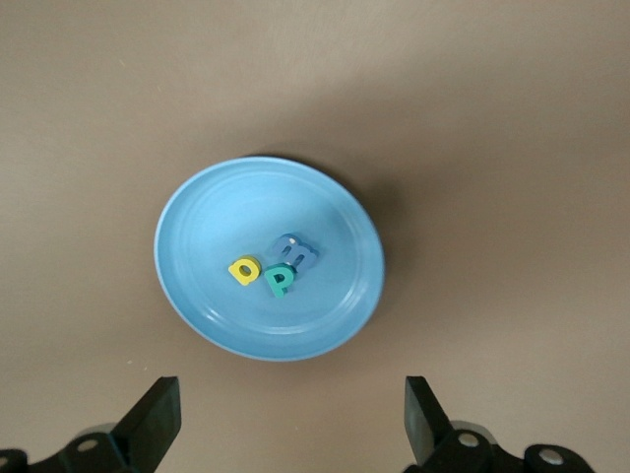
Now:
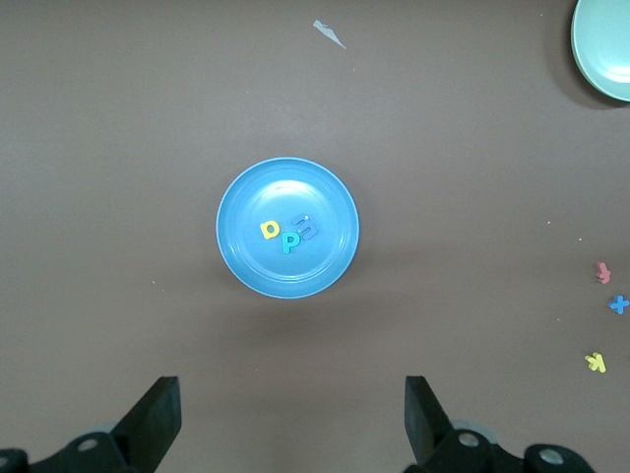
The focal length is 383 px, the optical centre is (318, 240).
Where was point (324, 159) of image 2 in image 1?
[293, 136]
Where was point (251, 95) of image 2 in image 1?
[134, 62]
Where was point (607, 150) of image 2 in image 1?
out of view
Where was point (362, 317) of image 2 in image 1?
[420, 351]
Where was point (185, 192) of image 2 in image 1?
[110, 244]
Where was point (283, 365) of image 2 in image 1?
[324, 421]
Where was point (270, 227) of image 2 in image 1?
[243, 268]
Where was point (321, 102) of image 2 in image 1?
[255, 34]
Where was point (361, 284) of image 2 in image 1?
[408, 309]
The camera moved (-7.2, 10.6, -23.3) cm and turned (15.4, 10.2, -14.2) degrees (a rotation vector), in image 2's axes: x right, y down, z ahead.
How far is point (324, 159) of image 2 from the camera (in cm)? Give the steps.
In image 1: (293, 136)
Lens distortion: small
With the camera's turn undone = (293, 136) rotated by (-15.4, -10.2, 14.2) degrees = (239, 228)
Parallax in x = 239 - 324 = -85 px
Pixels from centre = 239 - 318 = -79 px
Depth = (focal length * move right - pixels from centre * move ahead) / parallax = (383 * (-7.2) - (-79) * (-23.3)) / (-85) = (-2757.6 - 1840.7) / (-85) = -4598.3 / (-85) = 54.1 cm
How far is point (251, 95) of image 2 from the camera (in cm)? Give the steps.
In image 1: (134, 62)
Lens distortion: small
With the camera's turn undone = (134, 62) rotated by (-15.4, -10.2, 14.2) degrees = (105, 118)
Parallax in x = 105 - 251 = -146 px
Pixels from centre = 105 - 318 = -213 px
Depth = (focal length * move right - pixels from centre * move ahead) / parallax = (383 * (-7.2) - (-213) * (-23.3)) / (-146) = (-2757.6 - 4962.9) / (-146) = -7720.5 / (-146) = 52.9 cm
